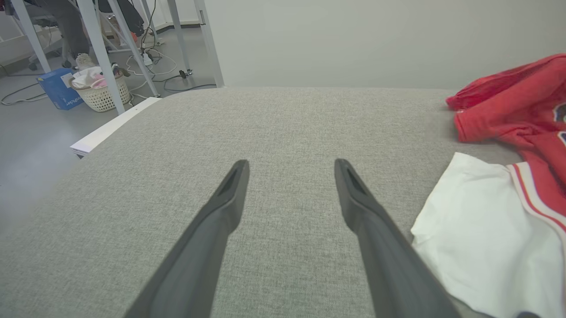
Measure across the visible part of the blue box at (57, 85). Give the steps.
True span ≈ 21.5 cm
Opposite edges: (52, 71), (67, 109)
Span in the image = √((67 - 52)² + (109 - 71)²) = 41 px
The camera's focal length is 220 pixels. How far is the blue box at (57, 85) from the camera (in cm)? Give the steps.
Distance from the camera = focal length · true span / span in the image = 220 · 21.5 / 41 = 115.4 cm
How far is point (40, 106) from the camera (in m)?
1.32
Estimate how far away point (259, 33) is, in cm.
56.2
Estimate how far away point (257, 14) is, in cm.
53.3
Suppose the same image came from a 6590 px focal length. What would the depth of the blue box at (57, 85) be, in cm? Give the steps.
Distance from the camera = focal length · true span / span in the image = 6590 · 21.5 / 41 = 3455.7 cm
